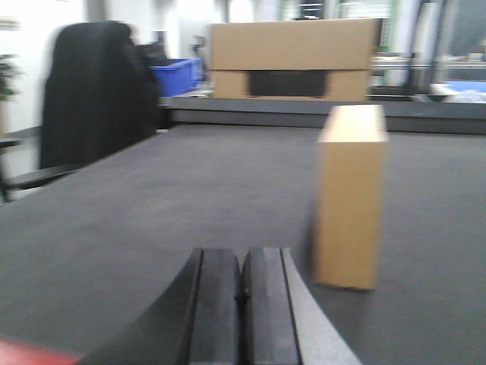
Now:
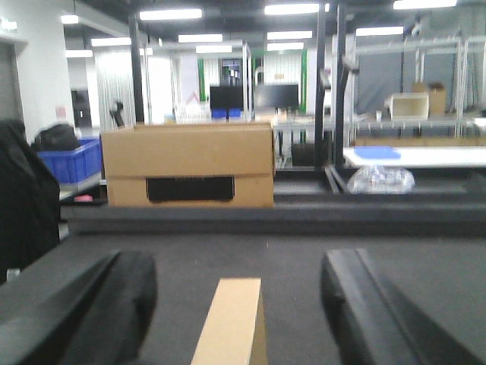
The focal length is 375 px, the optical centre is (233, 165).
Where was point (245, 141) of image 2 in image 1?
[345, 35]
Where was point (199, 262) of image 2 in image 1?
[296, 140]
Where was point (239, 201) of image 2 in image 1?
[332, 98]
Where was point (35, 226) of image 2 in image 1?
[146, 118]
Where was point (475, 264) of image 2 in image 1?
out of view
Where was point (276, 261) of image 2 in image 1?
hidden
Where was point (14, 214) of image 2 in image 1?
[129, 104]
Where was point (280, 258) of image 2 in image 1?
hidden
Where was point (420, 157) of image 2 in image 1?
out of view
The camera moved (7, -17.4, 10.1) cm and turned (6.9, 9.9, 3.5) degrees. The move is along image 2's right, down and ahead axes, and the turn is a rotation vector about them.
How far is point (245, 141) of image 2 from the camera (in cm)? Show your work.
In image 1: (345, 35)
Lens distortion: small
Corrected for the turn = (345, 35) rotated by (-6.9, -9.9, -3.5) degrees = (269, 83)
Shift in y = 83 − 141 = -58 px
Pixels from centre = 83 − 165 = -82 px
Depth = (focal length × move down − pixels from centre × move ahead) / shift = (375 × (-17.4) − (-82) × 10.1) / (-58) = (-6525 − (-828.2)) / (-58) = -5696.8 / (-58) = 98.2 cm
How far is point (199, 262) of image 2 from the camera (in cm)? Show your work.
In image 1: (296, 140)
Lens distortion: small
Corrected for the turn = (296, 140) rotated by (-6.9, -9.9, -3.5) degrees = (230, 184)
Shift in y = 184 − 262 = -78 px
Pixels from centre = 184 − 165 = 19 px
Depth = (focal length × move down − pixels from centre × move ahead) / shift = (375 × (-17.4) − 19 × 10.1) / (-78) = (-6525 − 191.9) / (-78) = -6716.9 / (-78) = 86.1 cm
